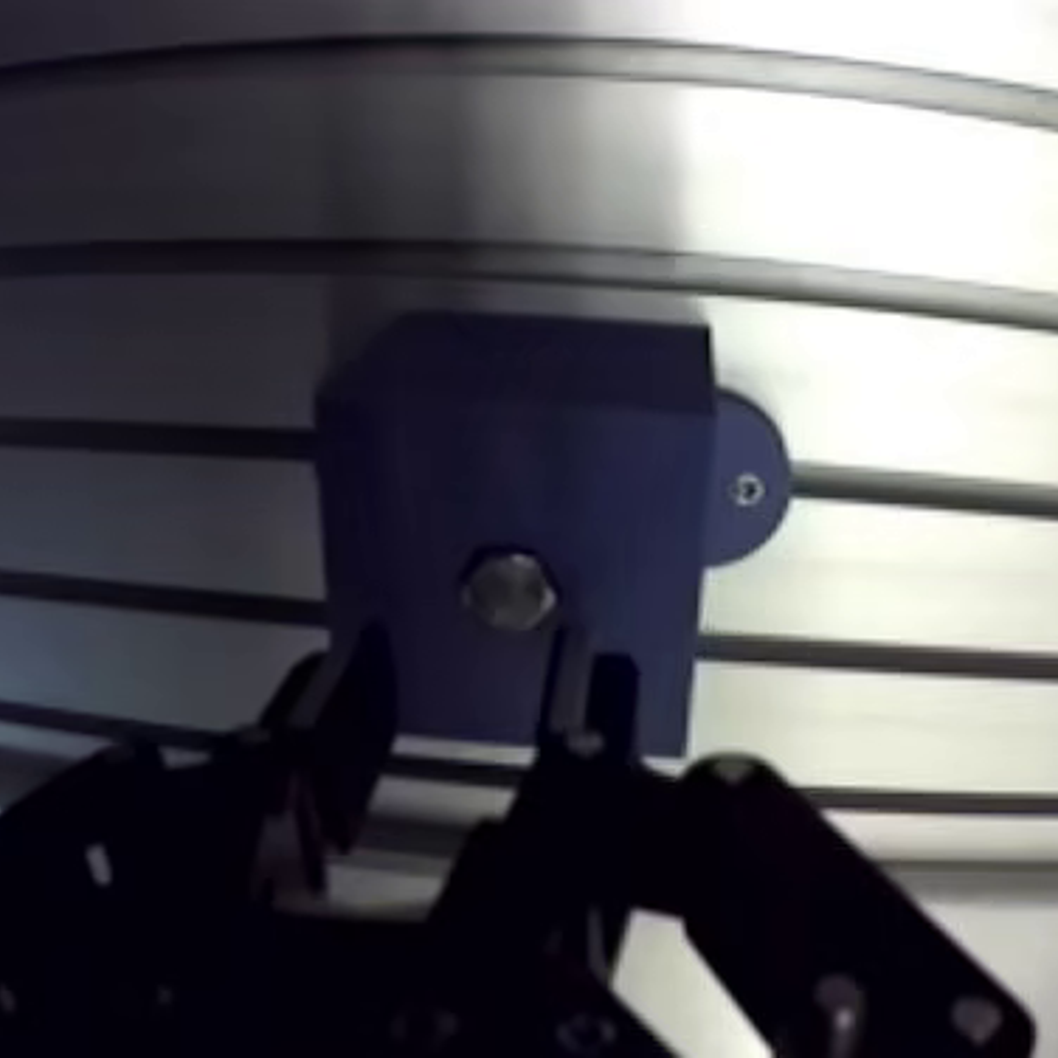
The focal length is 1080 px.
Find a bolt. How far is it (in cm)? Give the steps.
Location: (507, 592)
Opposite edges: (462, 592), (555, 592)
Span in pixels = 555 - 462 = 93 px
Actual span ~ 1.8 cm
Depth = focal length * actual span / span in pixels = 1080 * 1.8 / 93 = 20.9 cm
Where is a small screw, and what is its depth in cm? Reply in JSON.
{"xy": [749, 491], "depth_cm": 26.3}
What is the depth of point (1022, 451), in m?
0.263
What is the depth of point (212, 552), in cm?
28.2
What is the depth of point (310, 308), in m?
0.252
